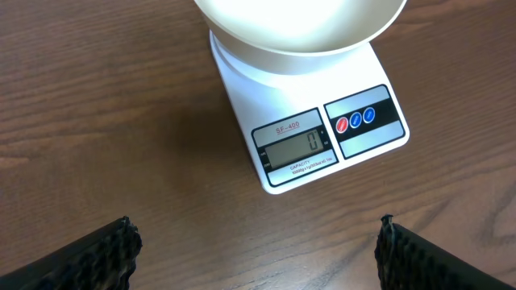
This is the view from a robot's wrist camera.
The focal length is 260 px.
With respect to the fingers, the white scale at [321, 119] is located on the right.
Counting only the direction the gripper points, the white scale is ahead of the jaw tips by 159 mm.
The left-right offset of the display with respect to the end effector is 29 mm to the right.
